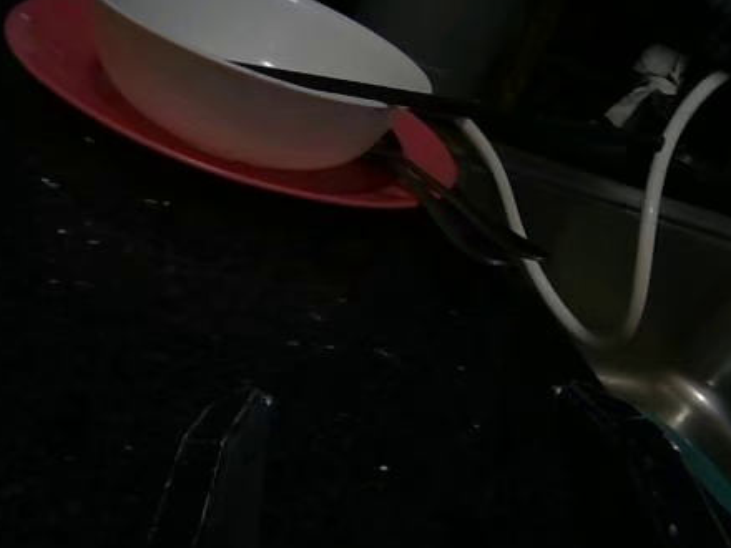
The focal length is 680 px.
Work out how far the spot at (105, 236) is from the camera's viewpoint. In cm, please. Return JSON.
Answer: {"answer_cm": 22.1}
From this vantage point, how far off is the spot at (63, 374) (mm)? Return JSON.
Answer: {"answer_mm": 167}
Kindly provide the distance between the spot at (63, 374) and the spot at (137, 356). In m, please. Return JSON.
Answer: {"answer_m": 0.020}
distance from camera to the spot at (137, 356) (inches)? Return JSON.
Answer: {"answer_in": 7.2}
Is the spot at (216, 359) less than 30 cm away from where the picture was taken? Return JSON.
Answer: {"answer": true}
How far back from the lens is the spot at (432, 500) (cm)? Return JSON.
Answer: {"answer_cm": 18.2}
